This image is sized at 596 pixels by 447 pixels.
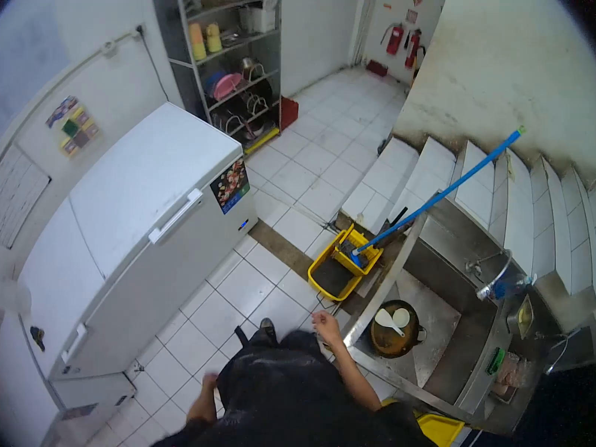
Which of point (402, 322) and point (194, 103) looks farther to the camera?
point (194, 103)

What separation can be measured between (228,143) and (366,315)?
82.3cm

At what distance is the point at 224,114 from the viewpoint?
142.5cm

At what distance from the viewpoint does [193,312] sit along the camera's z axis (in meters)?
1.37

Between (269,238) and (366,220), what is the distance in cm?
68.9

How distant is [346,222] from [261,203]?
653mm

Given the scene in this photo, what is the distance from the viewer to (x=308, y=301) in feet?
4.87

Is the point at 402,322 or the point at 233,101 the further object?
the point at 233,101

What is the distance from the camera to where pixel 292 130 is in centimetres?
200.0

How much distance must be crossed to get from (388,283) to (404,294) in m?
0.41

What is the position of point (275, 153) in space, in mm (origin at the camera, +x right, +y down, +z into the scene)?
(-192, -609, 1924)

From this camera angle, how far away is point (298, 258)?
1600 millimetres

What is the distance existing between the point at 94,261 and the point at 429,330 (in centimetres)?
161.3

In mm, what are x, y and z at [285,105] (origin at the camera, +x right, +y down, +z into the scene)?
(-101, -1029, 1812)

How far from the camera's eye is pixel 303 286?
1.53 meters

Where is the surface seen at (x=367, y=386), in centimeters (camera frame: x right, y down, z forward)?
(16.6, 37.5, 41.4)

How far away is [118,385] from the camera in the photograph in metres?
1.04

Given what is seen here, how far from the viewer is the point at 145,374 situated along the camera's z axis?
1161 millimetres

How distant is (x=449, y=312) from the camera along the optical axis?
39.26 inches

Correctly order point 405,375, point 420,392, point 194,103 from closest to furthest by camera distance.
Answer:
point 420,392, point 405,375, point 194,103

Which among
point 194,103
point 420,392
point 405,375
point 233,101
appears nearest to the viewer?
point 420,392

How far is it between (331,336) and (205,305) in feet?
3.71

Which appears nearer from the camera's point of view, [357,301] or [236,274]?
[357,301]
